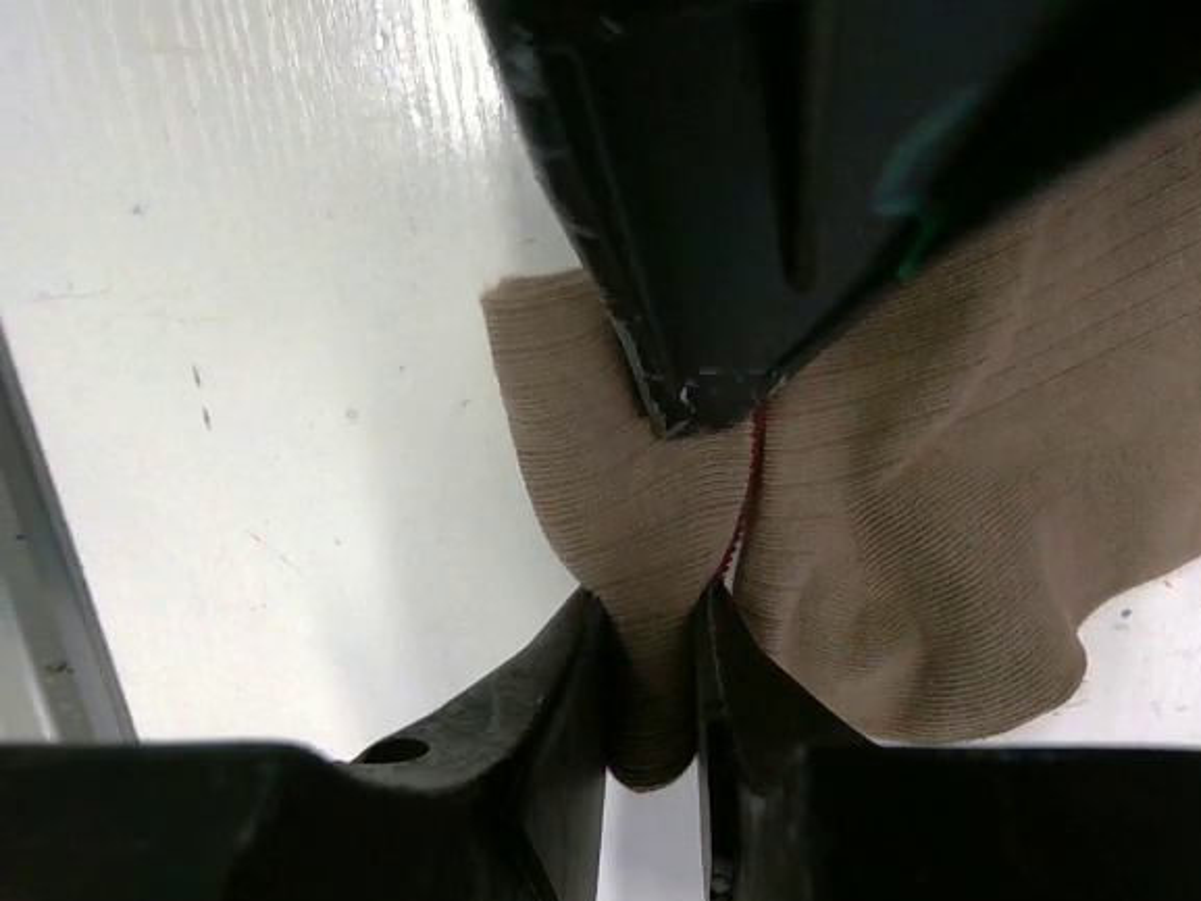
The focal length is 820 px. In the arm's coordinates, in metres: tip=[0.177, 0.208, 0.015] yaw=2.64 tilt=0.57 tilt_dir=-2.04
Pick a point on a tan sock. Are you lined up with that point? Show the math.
Tan sock: pixel (1089, 404)
Going straight down, the gripper lands at: (654, 596)
Offset right in the picture ≈ 0.075 m
Offset up in the picture ≈ 0.036 m
Picture right, in the arm's axes = (cos(yaw), sin(yaw)) = (cos(2.64), sin(2.64)) = (-0.877, 0.481)
Picture up, in the arm's axes = (-sin(yaw), cos(yaw)) = (-0.481, -0.877)
Move = offset right × picture right + offset up × picture up = 0.075 × (-0.877, 0.481) + 0.036 × (-0.481, -0.877) = (-0.083, 0.005) m
Target = tip + move = (0.177, 0.208) + (-0.083, 0.005) = (0.094, 0.213) m
Length of the move = √((-0.083)² + 0.005²) = 0.083 m
Lined up (within 0.02 m)? 0.083 ≥ 0.02, so no
